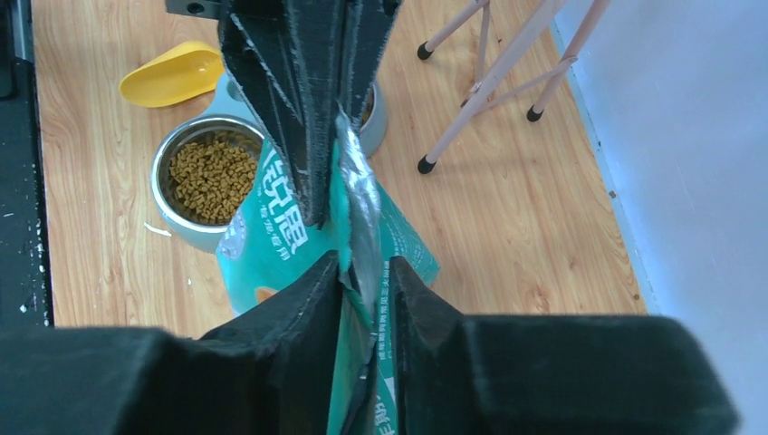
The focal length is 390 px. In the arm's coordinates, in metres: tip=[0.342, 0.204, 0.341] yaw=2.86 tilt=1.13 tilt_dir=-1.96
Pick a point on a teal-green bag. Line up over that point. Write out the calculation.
Teal-green bag: at (270, 248)
Where the gripper would land: (364, 262)
Error right in the image ≈ -0.039 m
Error up in the image ≈ 0.012 m
Image right, in the arm's axes = (cos(yaw), sin(yaw)) = (cos(2.86), sin(2.86)) = (-0.961, 0.278)
Image up, in the arm's axes = (-sin(yaw), cos(yaw)) = (-0.278, -0.961)
Move = error right × image right + error up × image up = -0.039 × (-0.961, 0.278) + 0.012 × (-0.278, -0.961) = (0.034, -0.022) m
Target = tip + move = (0.342, 0.204) + (0.034, -0.022) = (0.376, 0.182) m
Length of the move = √(0.034² + (-0.022)²) = 0.040 m
Lined up to begin with (within 0.02 m)? 0.040 ≥ 0.02, so no
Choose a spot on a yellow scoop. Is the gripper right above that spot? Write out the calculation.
Yellow scoop: at (179, 76)
Where the gripper would land: (364, 262)
Error right in the image ≈ -0.173 m
Error up in the image ≈ 0.253 m
Image right, in the arm's axes = (cos(yaw), sin(yaw)) = (cos(2.86), sin(2.86)) = (-0.961, 0.278)
Image up, in the arm's axes = (-sin(yaw), cos(yaw)) = (-0.278, -0.961)
Move = error right × image right + error up × image up = -0.173 × (-0.961, 0.278) + 0.253 × (-0.278, -0.961) = (0.096, -0.291) m
Target = tip + move = (0.342, 0.204) + (0.096, -0.291) = (0.438, -0.087) m
Length of the move = √(0.096² + (-0.291)²) = 0.306 m
Lined up (within 0.02 m)? 0.306 ≥ 0.02, so no
